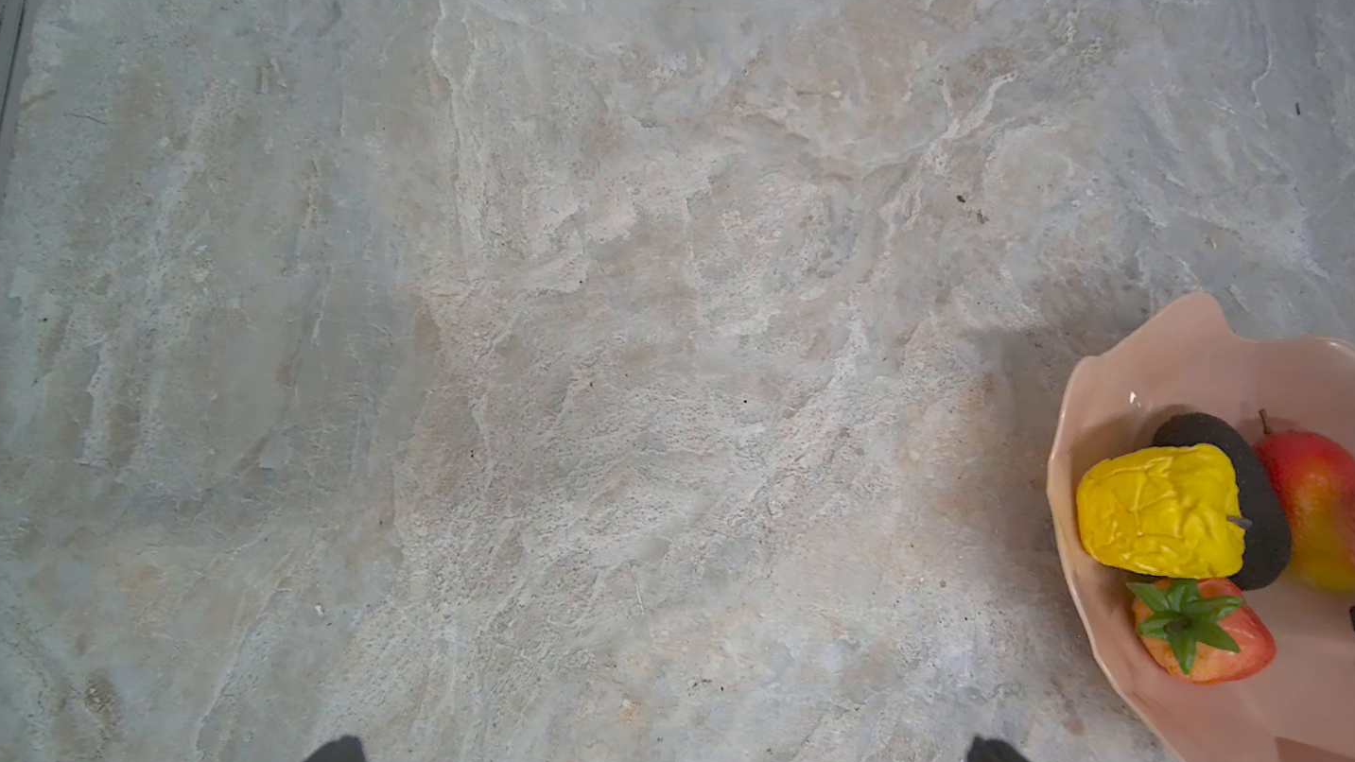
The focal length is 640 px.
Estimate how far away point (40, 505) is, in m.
0.309
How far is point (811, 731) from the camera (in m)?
0.319
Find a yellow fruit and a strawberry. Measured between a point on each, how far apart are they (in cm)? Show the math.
Yellow fruit: at (1158, 497), depth ~ 31.6 cm
Strawberry: at (1208, 639), depth ~ 31.5 cm
Difference in the image plane ~ 7.0 cm
Depth difference = 31.6 - 31.5 = 0.1 cm
Distance = sqrt(difference in the image plane**2 + depth difference**2) = sqrt(7.0**2 + 0.1**2) = 7.0 cm
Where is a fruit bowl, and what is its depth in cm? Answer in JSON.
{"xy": [1315, 737], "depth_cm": 33.0}
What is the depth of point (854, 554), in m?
0.348
